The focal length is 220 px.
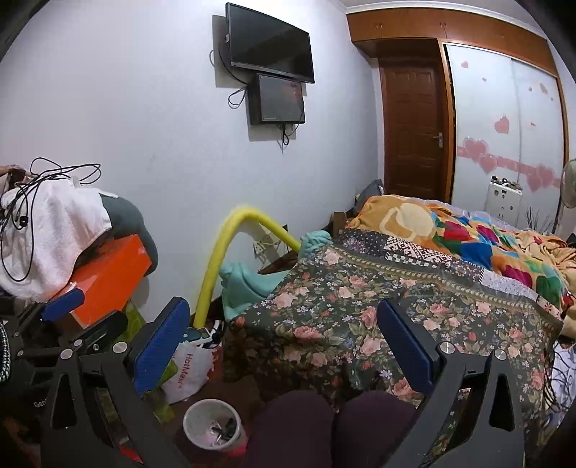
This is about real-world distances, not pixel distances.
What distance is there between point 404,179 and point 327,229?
1.527 metres

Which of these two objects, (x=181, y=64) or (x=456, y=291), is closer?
(x=456, y=291)

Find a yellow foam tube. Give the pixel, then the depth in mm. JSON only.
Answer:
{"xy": [216, 266], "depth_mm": 1083}

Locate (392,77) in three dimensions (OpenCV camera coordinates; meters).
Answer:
(1.456, -2.084, 2.059)

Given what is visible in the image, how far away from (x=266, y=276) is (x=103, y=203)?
2.683 ft

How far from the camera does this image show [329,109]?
5.264 ft

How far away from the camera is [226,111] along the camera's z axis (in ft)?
3.134

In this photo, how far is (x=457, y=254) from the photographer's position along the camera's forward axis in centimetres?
60.3

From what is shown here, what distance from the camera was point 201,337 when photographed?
37.20 inches

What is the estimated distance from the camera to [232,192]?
44.08 inches

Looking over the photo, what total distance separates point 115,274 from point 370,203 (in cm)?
98.6

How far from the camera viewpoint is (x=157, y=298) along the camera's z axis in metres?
0.909

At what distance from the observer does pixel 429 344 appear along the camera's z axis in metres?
0.068

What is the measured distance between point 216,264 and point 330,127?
1413mm

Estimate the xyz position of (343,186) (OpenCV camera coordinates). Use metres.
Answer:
(0.613, -0.501, 2.071)

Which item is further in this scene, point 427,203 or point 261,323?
point 427,203

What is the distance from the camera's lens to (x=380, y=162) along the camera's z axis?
106.87 inches
